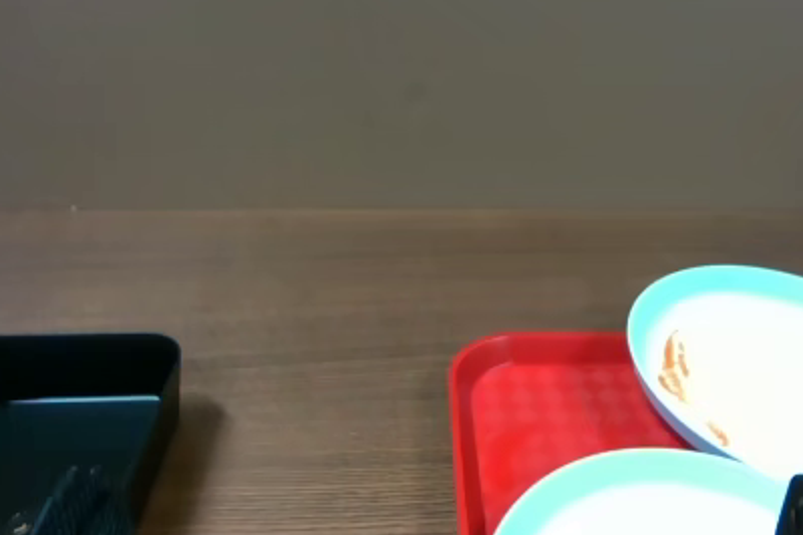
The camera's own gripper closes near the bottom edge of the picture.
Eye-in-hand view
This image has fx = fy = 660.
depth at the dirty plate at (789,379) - 404 mm
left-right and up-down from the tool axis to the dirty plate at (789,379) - right 208 mm, then down 160 mm
